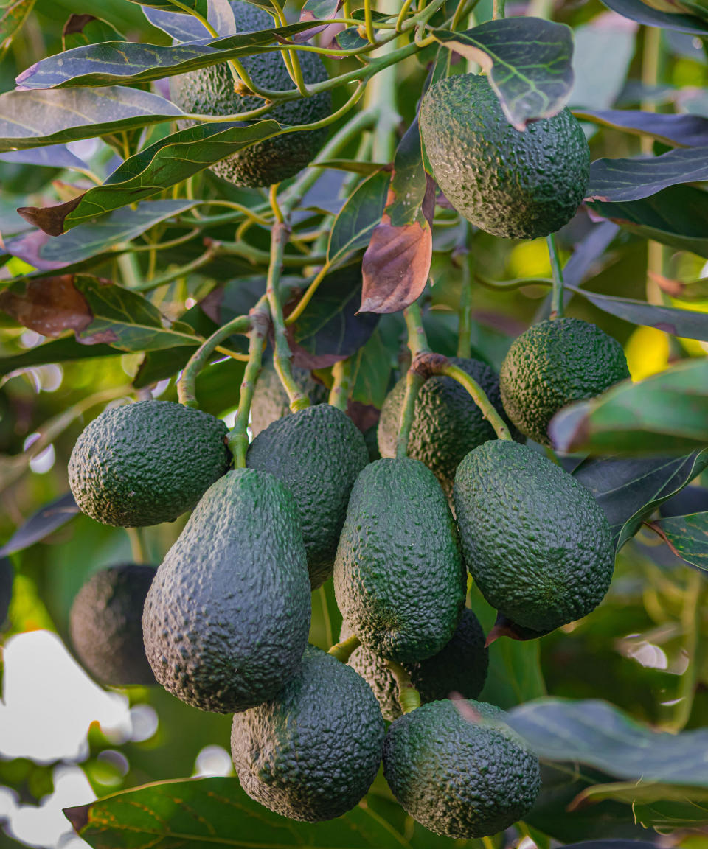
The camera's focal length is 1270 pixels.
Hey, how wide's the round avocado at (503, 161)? 6.5 cm
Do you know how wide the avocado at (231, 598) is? 6.7 cm
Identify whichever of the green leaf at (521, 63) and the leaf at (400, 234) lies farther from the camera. the leaf
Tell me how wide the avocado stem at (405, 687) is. 0.7 cm
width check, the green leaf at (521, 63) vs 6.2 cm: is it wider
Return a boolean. false
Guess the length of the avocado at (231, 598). 10.2 cm
